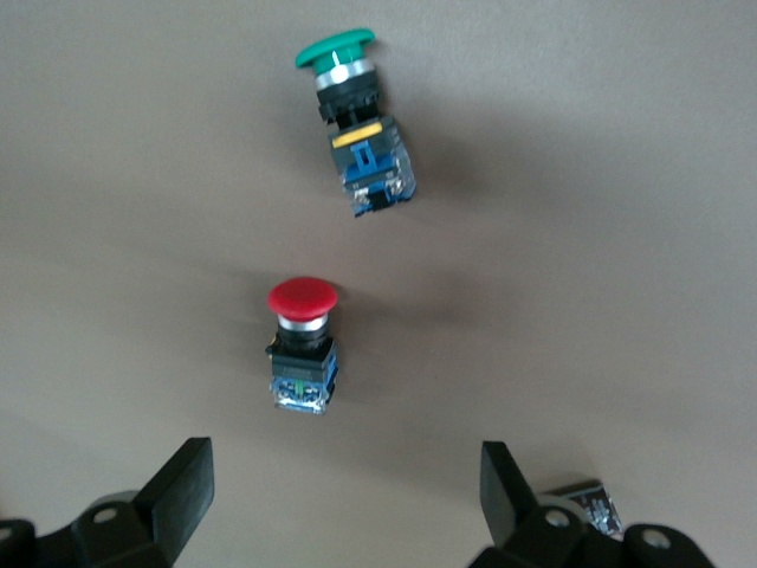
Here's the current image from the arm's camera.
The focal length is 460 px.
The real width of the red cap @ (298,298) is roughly 3.8 cm.
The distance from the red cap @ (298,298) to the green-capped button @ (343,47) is 12.8 cm.
